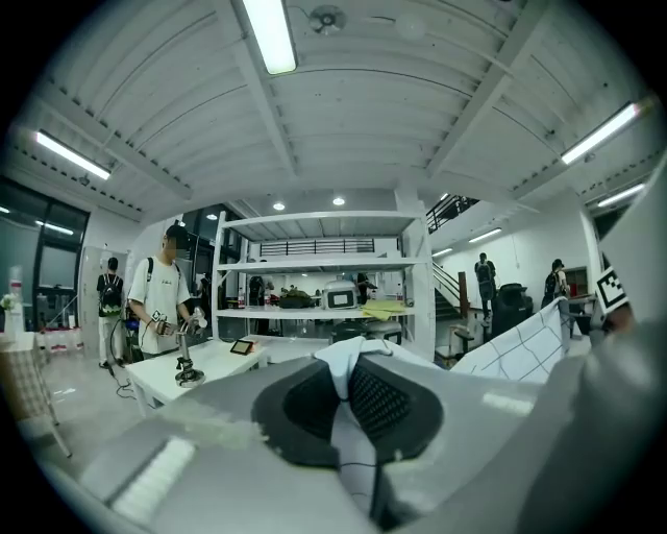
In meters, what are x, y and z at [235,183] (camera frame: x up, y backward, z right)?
(1.302, -1.862, -1.504)

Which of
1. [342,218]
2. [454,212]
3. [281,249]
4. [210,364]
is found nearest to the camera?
[210,364]

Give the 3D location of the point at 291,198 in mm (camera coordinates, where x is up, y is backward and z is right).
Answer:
(3000, -5894, -1921)

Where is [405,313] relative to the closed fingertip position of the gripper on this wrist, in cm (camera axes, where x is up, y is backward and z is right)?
(-26.6, -104.8, 51.7)

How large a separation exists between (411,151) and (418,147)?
0.107 metres

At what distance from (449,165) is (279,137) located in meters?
2.174

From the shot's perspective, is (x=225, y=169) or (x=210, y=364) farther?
(x=225, y=169)

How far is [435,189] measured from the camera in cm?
187.0

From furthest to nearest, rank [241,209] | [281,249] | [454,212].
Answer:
[281,249] → [241,209] → [454,212]

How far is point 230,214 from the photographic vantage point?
19.214 ft

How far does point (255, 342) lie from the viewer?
1000 mm

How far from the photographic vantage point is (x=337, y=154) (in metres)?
1.689

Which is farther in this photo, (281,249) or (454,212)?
(281,249)

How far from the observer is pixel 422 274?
161.4 cm

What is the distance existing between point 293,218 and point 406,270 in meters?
1.303

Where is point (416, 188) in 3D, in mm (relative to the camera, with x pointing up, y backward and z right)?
(1103, -1792, 1013)

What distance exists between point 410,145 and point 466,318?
416.3cm

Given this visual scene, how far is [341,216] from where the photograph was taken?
128.0 centimetres

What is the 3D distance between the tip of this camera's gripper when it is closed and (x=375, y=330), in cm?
140.3

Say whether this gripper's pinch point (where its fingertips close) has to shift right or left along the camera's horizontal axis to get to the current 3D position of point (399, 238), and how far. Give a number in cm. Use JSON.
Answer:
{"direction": "right", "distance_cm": 72.4}

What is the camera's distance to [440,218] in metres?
4.654

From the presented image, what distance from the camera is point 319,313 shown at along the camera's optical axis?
119.4 cm

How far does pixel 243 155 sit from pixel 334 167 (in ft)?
3.862

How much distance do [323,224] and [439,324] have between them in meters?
3.558

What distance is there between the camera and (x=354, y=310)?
1238 mm

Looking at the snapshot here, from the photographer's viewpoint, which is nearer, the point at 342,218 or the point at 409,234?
the point at 342,218

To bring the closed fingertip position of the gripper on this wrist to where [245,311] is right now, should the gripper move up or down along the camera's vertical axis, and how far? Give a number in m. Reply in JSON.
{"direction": "down", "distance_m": 0.281}
